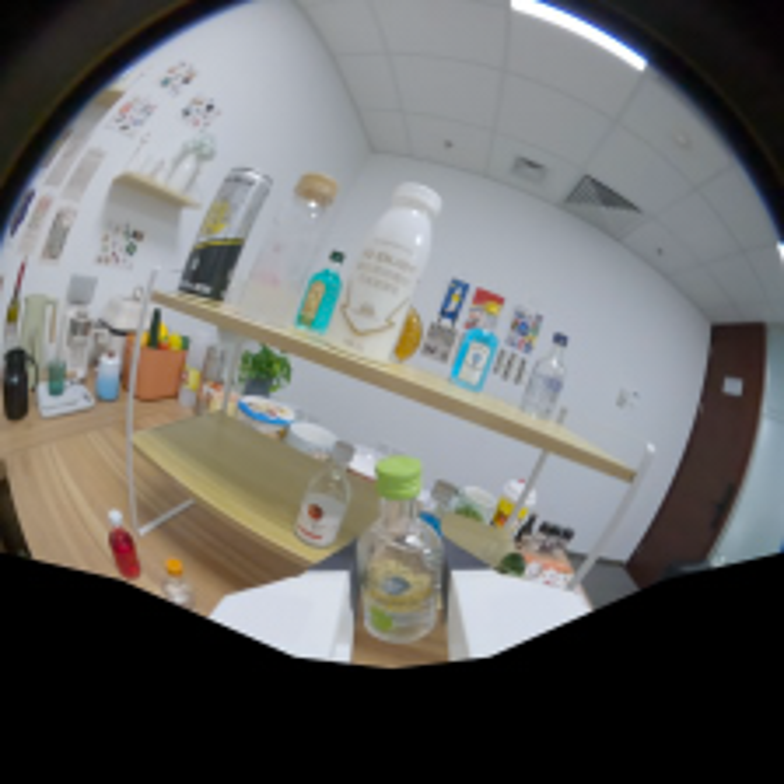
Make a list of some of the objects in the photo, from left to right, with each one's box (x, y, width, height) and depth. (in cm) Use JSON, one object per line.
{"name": "small bottle with orange cap", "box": [161, 556, 35, 53], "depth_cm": 19.1}
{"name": "black and silver can", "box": [178, 168, 95, 133], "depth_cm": 22.4}
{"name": "white plastic bottle", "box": [178, 329, 32, 81], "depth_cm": 69.3}
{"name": "clear glass liquor bottle", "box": [196, 346, 32, 70], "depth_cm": 70.0}
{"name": "green potted plant", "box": [238, 343, 52, 53], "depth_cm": 141.3}
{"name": "clear bottle with cork lid", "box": [238, 172, 102, 154], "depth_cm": 22.5}
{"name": "blue liquor bottle", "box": [294, 252, 49, 84], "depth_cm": 33.0}
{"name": "clear glass liquor bottle", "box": [294, 441, 60, 105], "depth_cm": 23.4}
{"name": "white plastic bottle", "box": [329, 182, 112, 178], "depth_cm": 20.8}
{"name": "clear bottle with cork lid", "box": [392, 308, 32, 56], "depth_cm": 32.3}
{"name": "blue liquor bottle", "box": [452, 301, 48, 91], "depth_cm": 30.4}
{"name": "white plastic bottle", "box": [522, 332, 45, 88], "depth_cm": 29.5}

